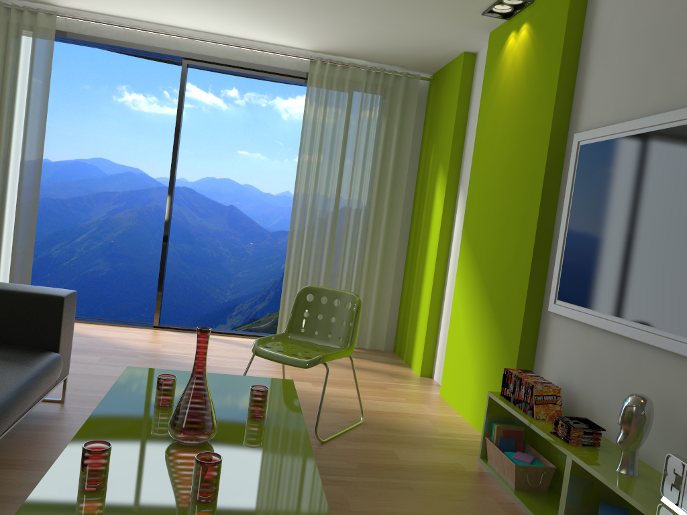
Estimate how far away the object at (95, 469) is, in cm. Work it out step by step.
Edge pixels: (97, 440), (91, 491)
Physical size ≈ 14.5 cm
Size in pixels = √((97 − 91)² + (491 − 440)²) = 51 px
Focal length ≈ 590 px
Depth = focal length × physical size / size in pixels = 590 × 14.5 / 51 = 167.7 cm
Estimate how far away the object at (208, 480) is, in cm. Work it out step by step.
Edge pixels: (209, 451), (203, 503)
Physical size ≈ 14.7 cm
Size in pixels = √((209 − 203)² + (503 − 451)²) = 52 px
Depth = focal length × physical size / size in pixels = 590 × 14.7 / 52 = 166.8 cm
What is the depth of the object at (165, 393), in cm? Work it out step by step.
Edge pixels: (167, 373), (163, 408)
Physical size ≈ 14.1 cm
Size in pixels = √((167 − 163)² + (408 − 373)²) = 35 px
Depth = focal length × physical size / size in pixels = 590 × 14.1 / 35 = 237.7 cm
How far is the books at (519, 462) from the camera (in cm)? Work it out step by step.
Edge pixels: (504, 454), (543, 465)
Physical size ≈ 19.7 cm
Size in pixels = √((543 − 504)² + (465 − 454)²) = 41 px
Depth = focal length × physical size / size in pixels = 590 × 19.7 / 41 = 283.5 cm
